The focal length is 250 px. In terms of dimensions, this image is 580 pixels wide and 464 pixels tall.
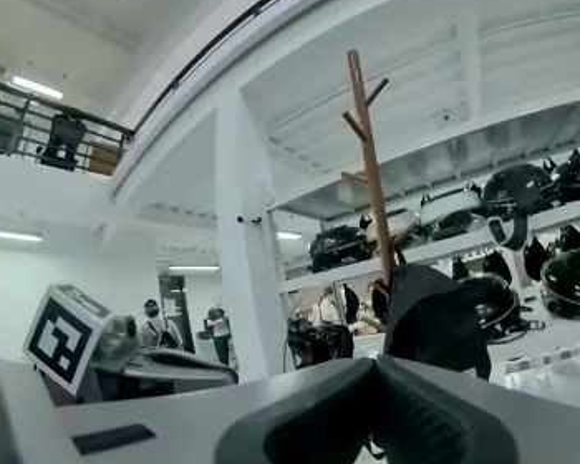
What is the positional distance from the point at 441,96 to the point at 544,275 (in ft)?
6.419

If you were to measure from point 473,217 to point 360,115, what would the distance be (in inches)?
22.58

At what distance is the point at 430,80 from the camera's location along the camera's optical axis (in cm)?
172.3

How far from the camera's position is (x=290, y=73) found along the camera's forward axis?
1.523 meters

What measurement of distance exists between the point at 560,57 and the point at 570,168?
72.86 inches

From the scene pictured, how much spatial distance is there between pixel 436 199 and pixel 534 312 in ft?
2.196

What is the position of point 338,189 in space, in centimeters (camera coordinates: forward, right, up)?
(126.7, 24.3, 21.9)

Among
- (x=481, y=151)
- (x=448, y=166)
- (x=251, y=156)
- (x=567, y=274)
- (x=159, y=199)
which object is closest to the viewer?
(x=567, y=274)

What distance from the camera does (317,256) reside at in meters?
1.183

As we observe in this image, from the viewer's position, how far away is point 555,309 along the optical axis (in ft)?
1.985

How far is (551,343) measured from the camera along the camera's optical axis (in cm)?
48.8

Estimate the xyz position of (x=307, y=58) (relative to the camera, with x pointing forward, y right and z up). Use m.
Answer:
(1.404, 0.045, 1.064)

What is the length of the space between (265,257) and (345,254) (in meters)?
0.434

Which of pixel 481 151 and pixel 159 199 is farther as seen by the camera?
pixel 159 199

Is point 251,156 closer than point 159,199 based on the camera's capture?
Yes

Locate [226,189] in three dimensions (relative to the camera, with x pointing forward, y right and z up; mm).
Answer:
(1471, -363, 234)

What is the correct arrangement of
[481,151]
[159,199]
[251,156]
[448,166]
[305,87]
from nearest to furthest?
[481,151] < [448,166] < [251,156] < [305,87] < [159,199]

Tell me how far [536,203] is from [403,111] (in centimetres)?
196.3

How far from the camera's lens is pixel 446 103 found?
77.54 inches

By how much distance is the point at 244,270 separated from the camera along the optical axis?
1.291 metres

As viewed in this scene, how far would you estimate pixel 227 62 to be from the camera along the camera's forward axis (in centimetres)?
166.6

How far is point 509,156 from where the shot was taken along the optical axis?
3.375 ft

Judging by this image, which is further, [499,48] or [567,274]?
[499,48]
